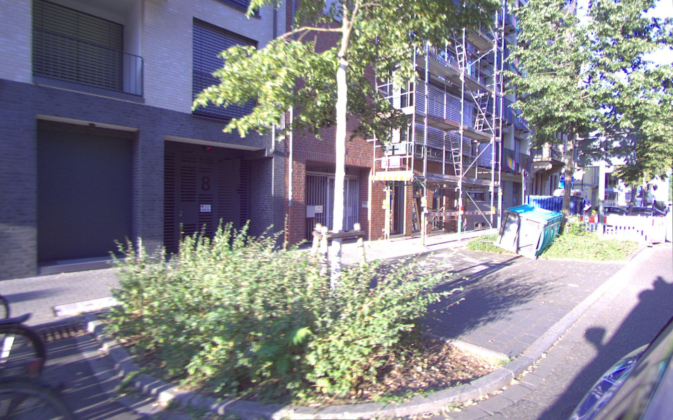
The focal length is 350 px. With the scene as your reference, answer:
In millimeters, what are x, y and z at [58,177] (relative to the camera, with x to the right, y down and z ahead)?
(-5542, -551, 7042)

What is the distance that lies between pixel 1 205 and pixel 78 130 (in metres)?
1.98

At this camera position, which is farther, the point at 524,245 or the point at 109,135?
the point at 524,245

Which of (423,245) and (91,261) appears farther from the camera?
(423,245)

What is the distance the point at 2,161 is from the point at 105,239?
7.60 feet

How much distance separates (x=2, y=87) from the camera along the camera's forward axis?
600 cm

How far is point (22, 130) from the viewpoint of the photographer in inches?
244

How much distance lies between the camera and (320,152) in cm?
1108

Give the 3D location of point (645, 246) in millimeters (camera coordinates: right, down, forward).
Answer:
(10683, 1341, 11867)

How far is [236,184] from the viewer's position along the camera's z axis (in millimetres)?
11854

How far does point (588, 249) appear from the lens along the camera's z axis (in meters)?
10.0

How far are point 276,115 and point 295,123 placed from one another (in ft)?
3.44

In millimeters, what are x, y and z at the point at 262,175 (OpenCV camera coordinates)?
(-2060, -876, 10362)

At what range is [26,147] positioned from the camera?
6.23 m

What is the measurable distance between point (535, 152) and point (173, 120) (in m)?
25.1

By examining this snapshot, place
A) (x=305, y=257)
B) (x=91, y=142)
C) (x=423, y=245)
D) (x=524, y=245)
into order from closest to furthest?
1. (x=91, y=142)
2. (x=305, y=257)
3. (x=524, y=245)
4. (x=423, y=245)

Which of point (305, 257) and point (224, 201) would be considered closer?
point (305, 257)

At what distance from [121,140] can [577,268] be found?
10823 mm

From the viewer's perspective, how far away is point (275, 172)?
32.6ft

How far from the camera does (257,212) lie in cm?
1059

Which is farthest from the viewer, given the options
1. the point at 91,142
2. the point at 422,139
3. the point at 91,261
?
the point at 422,139

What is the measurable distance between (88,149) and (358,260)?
255 inches

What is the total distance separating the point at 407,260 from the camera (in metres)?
8.75
